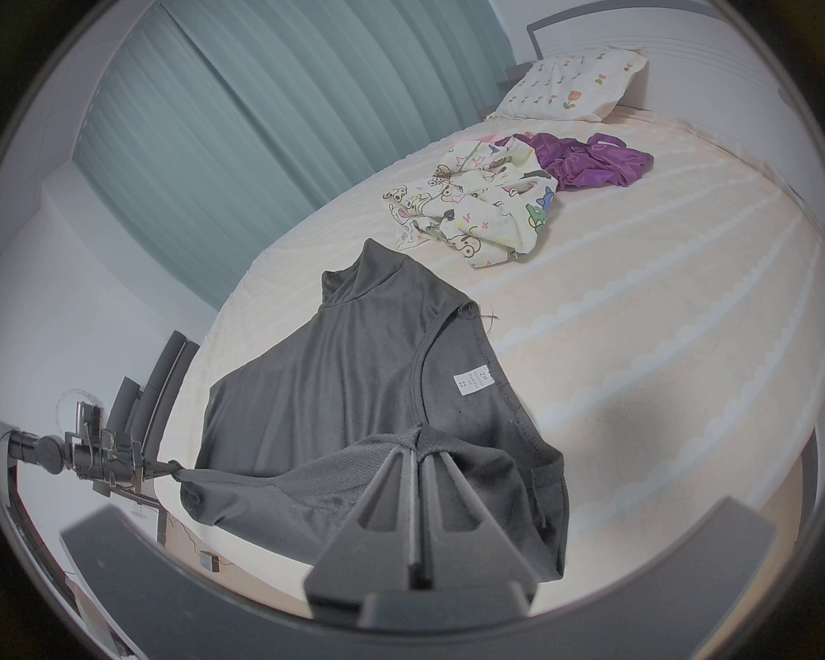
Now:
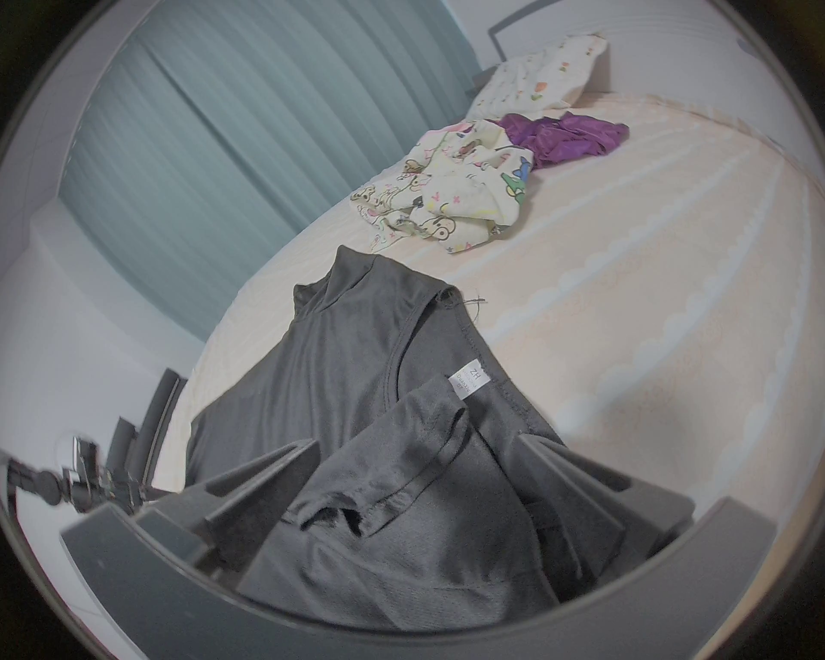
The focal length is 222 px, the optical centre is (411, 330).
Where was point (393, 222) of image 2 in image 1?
[423, 227]
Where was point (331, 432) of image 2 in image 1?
[363, 409]
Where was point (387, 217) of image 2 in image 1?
[417, 221]
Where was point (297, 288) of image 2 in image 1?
[325, 274]
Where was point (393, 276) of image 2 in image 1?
[421, 282]
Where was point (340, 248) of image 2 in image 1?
[369, 241]
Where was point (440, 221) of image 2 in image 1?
[467, 239]
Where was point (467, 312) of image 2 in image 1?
[482, 325]
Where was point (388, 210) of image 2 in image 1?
[419, 214]
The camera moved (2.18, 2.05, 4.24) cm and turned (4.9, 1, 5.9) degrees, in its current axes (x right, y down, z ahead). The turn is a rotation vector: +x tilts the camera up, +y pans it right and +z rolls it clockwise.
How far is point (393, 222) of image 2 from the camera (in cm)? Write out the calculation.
In image 1: (423, 227)
Lens distortion: small
Without the rotation = (423, 227) rotated by (-4.9, -1, -5.9) degrees = (409, 249)
Disparity in y = 249 - 222 = 27 px
Pixels from centre = 249 - 330 = -81 px
Depth = (focal length * move down - pixels from centre * move ahead) / disparity = (222 * 2.05 - (-81) * 4.24) / 27 = (455.1 - (-343.44)) / 27 = 798.54 / 27 = 29.6 cm
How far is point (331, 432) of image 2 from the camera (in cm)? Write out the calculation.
In image 1: (363, 409)
Lens distortion: too large to triangulate
Depth ≈ 16.9 cm
